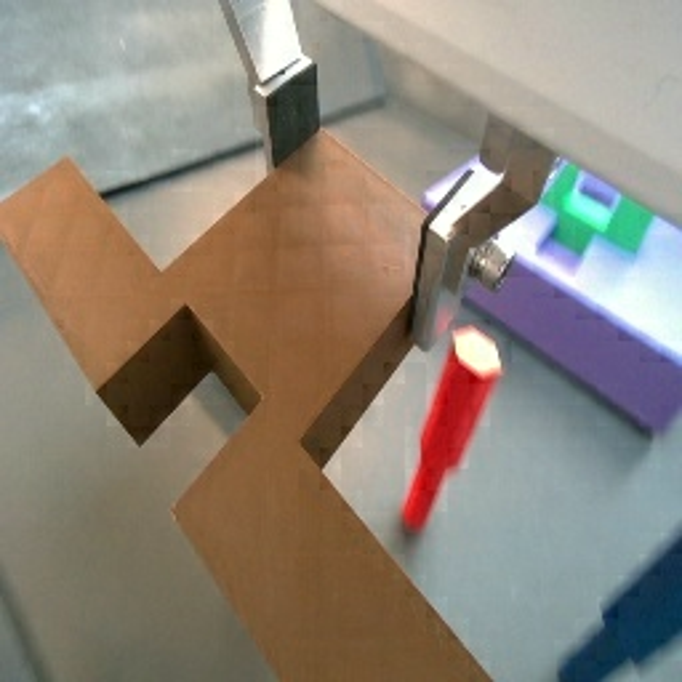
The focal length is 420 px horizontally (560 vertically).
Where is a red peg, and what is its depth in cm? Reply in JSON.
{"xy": [448, 427], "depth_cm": 19.5}
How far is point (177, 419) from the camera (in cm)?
26.2
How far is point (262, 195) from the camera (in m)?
0.144
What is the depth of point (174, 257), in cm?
35.8
